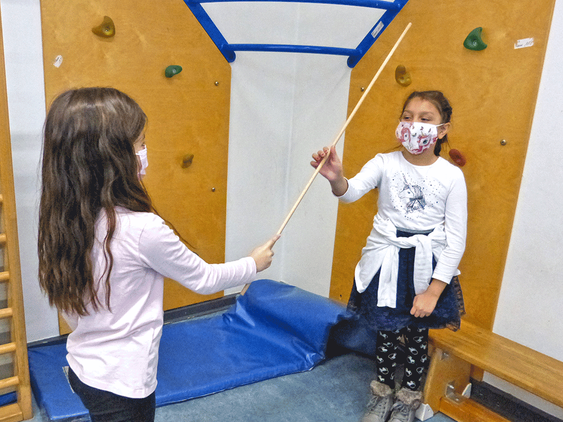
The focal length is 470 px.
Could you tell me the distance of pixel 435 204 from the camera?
1.62 metres

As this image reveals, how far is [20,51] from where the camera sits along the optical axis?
1863 millimetres

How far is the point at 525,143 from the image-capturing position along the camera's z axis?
70.9 inches

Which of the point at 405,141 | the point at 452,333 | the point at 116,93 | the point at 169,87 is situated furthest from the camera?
the point at 169,87

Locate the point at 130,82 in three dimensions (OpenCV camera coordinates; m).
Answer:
(-0.69, -0.59, 2.14)

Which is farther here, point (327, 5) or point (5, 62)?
point (327, 5)

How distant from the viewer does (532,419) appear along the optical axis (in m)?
1.86

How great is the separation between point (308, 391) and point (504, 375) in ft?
2.59

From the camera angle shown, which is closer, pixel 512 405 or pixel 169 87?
pixel 512 405

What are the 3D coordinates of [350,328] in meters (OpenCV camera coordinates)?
(0.33, 0.58, 2.30)

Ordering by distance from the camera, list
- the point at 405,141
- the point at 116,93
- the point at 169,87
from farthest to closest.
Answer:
the point at 169,87 > the point at 405,141 > the point at 116,93

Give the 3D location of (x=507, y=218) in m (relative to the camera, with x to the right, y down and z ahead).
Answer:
(0.90, 0.03, 1.88)

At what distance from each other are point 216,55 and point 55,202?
1.61 metres

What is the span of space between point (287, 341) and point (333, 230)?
0.66 meters

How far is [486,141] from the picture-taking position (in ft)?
6.27

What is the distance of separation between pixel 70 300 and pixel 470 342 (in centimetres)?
150

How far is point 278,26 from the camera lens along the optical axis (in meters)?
2.58

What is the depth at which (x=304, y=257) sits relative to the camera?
2.82 meters

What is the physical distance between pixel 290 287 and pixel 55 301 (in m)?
1.69

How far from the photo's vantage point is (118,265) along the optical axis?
995mm

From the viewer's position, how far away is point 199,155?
8.04 feet

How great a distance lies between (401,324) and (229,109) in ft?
4.75

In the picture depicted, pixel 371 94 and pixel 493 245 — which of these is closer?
pixel 493 245
